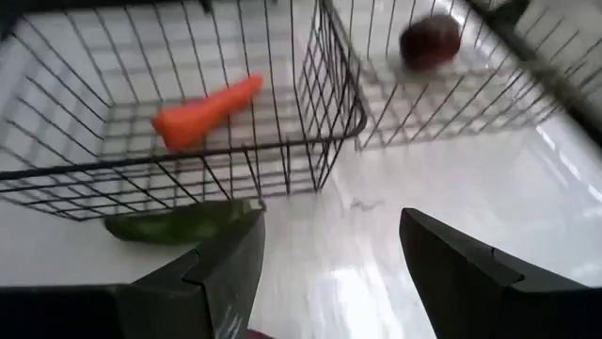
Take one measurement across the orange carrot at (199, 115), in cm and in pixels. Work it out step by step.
Actual span ≈ 13.5 cm
Endpoints: (161, 135), (262, 84)
Apparent span = sqrt((262 - 161)^2 + (135 - 84)^2) = 113 px
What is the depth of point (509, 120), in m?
0.390
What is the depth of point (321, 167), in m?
0.342
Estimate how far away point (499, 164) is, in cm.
35.0
